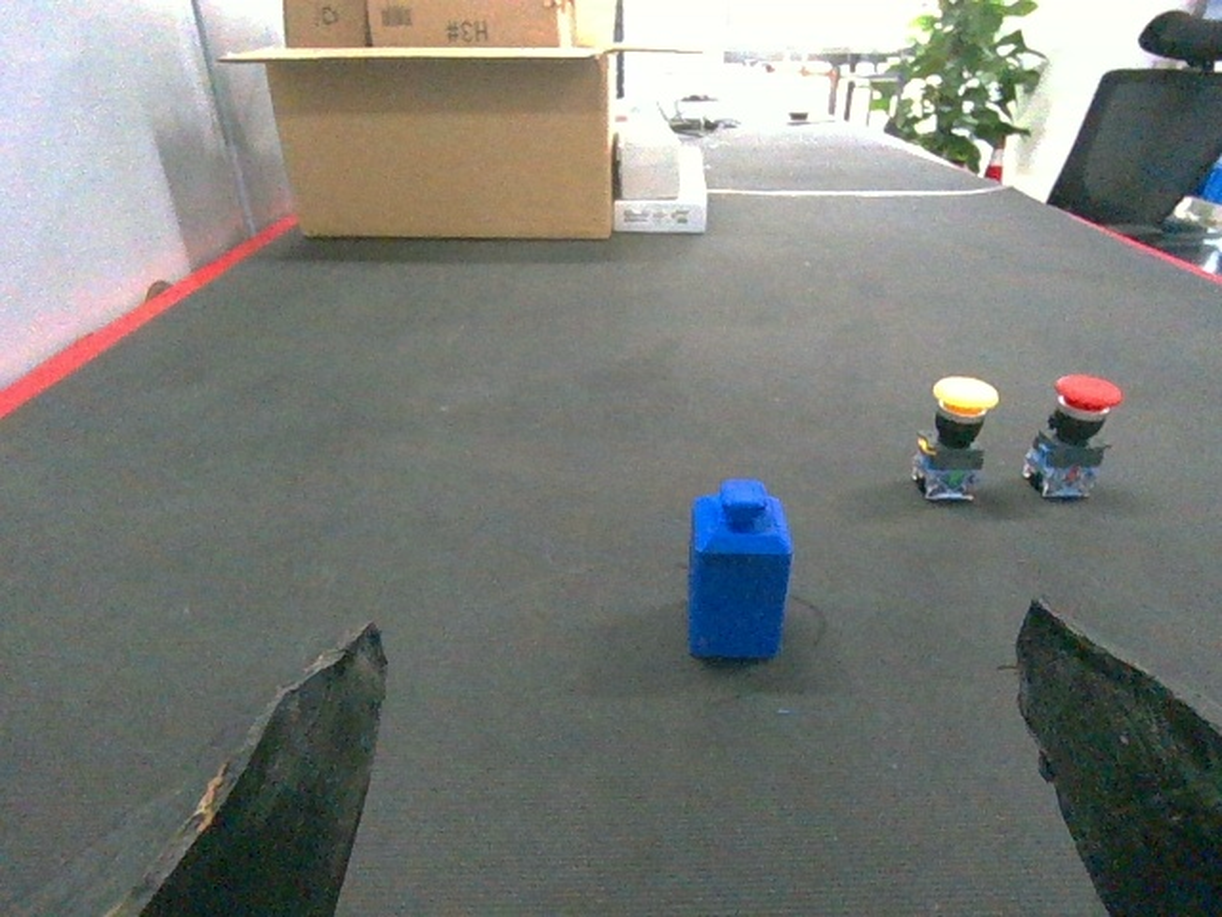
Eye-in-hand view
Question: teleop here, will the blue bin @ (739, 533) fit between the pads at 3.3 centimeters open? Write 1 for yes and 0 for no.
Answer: 0

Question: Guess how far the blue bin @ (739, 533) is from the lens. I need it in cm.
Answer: 36.6 centimeters or so.

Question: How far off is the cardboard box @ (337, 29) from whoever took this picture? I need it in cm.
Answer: Roughly 102.1 centimeters.

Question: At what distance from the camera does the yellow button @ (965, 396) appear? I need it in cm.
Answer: Its depth is about 48.5 centimeters.

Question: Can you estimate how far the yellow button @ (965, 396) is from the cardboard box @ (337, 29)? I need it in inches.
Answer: Straight line: 38.1 inches.

